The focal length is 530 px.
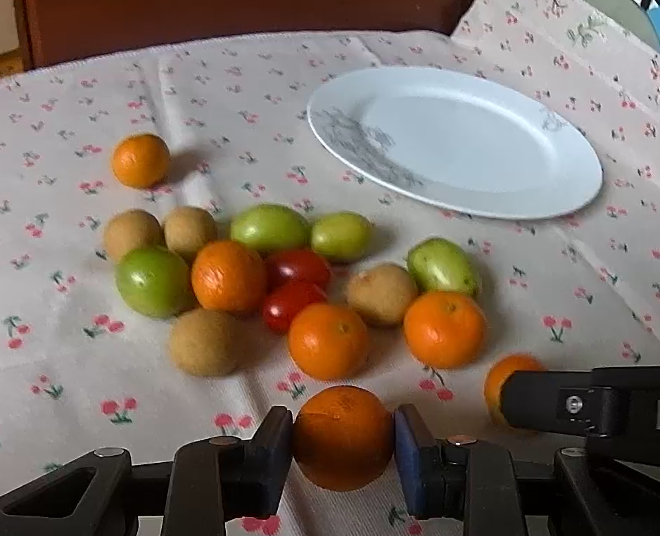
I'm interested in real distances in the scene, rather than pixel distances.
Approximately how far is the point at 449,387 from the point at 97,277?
16.5 centimetres

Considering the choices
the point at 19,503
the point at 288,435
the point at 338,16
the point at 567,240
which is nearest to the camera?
the point at 19,503

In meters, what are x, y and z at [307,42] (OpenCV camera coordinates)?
(-0.022, -0.213, 0.464)

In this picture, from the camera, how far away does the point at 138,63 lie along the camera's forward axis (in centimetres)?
41.2

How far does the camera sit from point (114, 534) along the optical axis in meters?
0.07

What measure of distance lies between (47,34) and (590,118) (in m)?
0.48

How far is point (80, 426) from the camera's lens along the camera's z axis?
174 millimetres

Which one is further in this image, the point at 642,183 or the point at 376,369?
the point at 642,183

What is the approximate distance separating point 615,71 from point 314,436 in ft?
1.28

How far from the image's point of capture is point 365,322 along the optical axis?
218mm

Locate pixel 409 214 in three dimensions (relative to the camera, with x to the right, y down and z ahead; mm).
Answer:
(43, -29, 283)

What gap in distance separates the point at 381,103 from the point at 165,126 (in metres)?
0.16

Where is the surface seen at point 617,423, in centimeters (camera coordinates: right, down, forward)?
(5.8, 3.1, 9.2)

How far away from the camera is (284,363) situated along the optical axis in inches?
8.09

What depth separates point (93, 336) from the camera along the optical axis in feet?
0.67

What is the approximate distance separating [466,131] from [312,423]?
0.28 m

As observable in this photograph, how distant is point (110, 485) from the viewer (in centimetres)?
8.1

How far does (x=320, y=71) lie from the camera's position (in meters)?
0.42

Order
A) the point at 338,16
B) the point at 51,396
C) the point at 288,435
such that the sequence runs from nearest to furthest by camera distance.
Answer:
the point at 288,435 → the point at 51,396 → the point at 338,16

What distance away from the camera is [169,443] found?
0.573 ft

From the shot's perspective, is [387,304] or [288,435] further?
[387,304]

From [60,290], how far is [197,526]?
186mm
